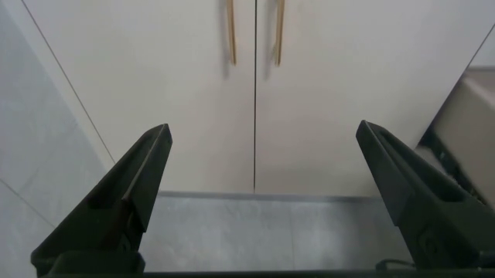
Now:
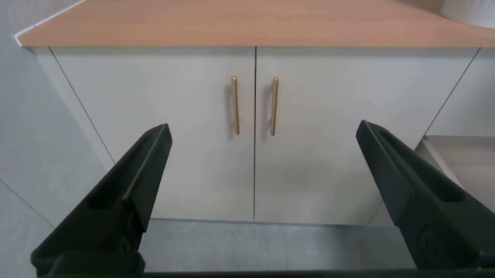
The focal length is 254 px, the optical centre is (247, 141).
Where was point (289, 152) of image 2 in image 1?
[297, 97]
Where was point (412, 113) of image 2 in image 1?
[454, 36]
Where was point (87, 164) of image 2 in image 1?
[54, 111]
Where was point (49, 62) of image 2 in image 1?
out of view
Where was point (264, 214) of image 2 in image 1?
[265, 187]
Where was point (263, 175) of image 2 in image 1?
[265, 131]
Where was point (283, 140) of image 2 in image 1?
[289, 79]
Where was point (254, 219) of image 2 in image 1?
[254, 192]
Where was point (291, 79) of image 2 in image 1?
out of view
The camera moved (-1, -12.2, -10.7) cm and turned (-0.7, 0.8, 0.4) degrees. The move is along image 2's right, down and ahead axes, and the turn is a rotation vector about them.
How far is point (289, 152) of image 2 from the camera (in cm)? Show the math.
Match in image 1: (297, 97)
Lens distortion: small
Without the rotation = (297, 97) rotated by (0.7, -0.8, -0.4) degrees = (293, 94)
Parallax in y = 94 - 152 = -58 px
Pixels from centre = 94 - 141 = -47 px
Depth = (focal length × move down - pixels from centre × move ahead) / parallax = (254 × (-12.2) - (-47) × (-10.7)) / (-58) = (-3098.8 - 502.9) / (-58) = -3601.7 / (-58) = 62.1 cm
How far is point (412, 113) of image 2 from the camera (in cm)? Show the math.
Match in image 1: (454, 36)
Lens distortion: small
Without the rotation = (454, 36) rotated by (0.7, -0.8, -0.4) degrees = (448, 32)
Parallax in y = 32 - 113 = -81 px
Pixels from centre = 32 - 141 = -109 px
Depth = (focal length × move down - pixels from centre × move ahead) / parallax = (254 × (-12.2) - (-109) × (-10.7)) / (-81) = (-3098.8 - 1166.3) / (-81) = -4265.1 / (-81) = 52.7 cm
